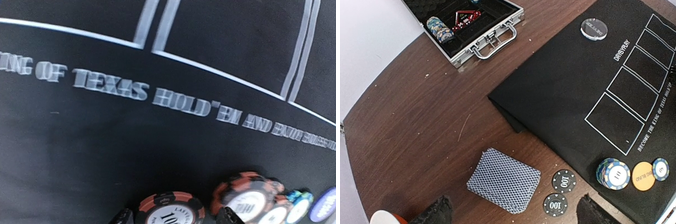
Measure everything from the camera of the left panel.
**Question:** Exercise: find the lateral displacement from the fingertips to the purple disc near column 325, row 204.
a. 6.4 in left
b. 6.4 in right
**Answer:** b

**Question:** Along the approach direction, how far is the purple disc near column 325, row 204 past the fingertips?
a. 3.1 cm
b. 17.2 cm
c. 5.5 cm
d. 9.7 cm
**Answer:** a

